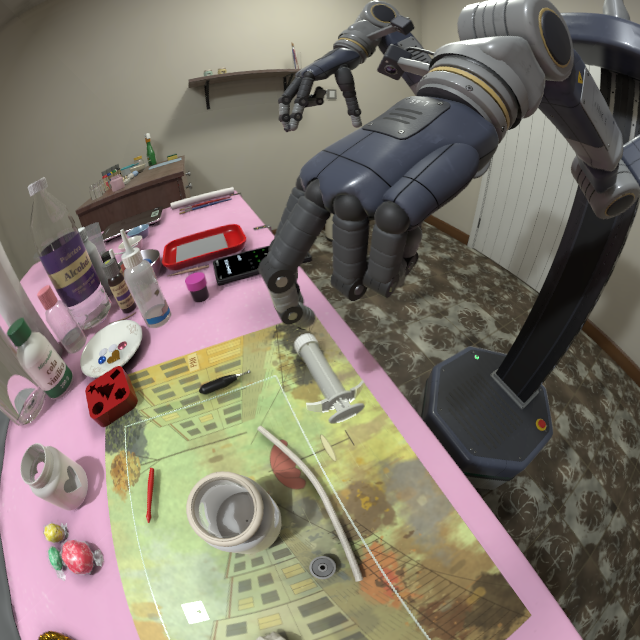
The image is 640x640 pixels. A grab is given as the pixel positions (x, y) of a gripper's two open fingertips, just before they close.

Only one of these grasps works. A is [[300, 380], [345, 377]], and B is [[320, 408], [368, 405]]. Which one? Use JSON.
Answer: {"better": "A", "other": "finger_hits_object"}

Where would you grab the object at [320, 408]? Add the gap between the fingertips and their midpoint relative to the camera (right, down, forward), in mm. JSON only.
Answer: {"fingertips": [[301, 384], [345, 376]], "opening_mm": 47, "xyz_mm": [4, 62, 281]}

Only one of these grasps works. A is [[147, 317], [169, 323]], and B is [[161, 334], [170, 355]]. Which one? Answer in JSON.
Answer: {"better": "A", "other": "misses"}

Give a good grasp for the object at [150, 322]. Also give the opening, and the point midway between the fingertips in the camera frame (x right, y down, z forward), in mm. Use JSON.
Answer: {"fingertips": [[152, 332], [172, 306]], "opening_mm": 58, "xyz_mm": [-228, -2, 360]}

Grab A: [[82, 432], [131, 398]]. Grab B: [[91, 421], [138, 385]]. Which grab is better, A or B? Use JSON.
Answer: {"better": "B", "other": "finger_hits_object"}

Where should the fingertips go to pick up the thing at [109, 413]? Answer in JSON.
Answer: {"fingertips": [[88, 414], [139, 380]]}

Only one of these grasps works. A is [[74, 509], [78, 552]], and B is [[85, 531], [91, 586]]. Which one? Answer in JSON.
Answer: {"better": "B", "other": "finger_hits_object"}

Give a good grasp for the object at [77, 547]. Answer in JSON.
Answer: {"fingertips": [[87, 533], [89, 586]]}

